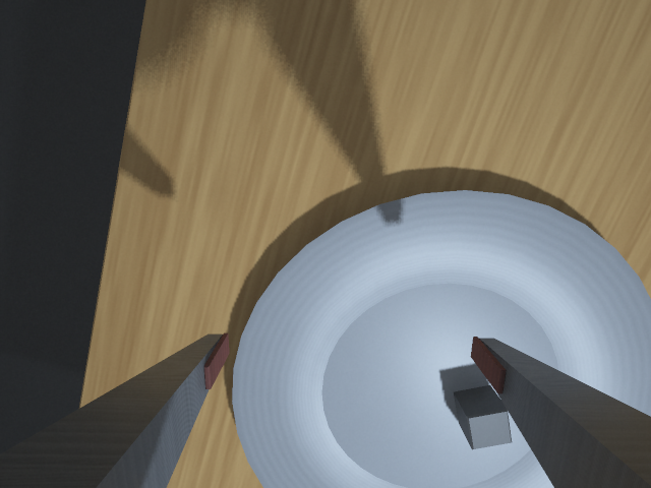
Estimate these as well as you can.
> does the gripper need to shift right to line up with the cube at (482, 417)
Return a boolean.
True
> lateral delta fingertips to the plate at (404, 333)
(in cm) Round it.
4 centimeters right
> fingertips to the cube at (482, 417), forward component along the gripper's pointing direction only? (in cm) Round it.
Roughly 4 centimeters
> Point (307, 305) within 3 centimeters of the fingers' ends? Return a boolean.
False
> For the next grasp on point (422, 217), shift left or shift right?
Right
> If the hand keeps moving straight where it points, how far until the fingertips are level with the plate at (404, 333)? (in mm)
Roughly 64 millimeters
